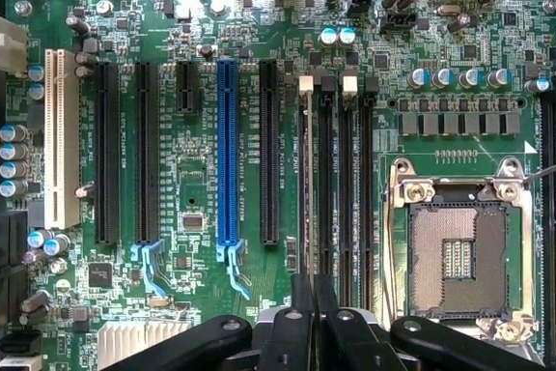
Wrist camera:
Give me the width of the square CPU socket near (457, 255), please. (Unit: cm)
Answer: Looks like 4.9 centimetres.
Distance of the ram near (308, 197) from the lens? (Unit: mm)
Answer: Its depth is about 188 millimetres.
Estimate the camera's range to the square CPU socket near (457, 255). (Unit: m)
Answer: Around 0.193 metres.
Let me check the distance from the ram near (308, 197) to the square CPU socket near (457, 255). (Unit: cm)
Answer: Looks like 8.2 centimetres.
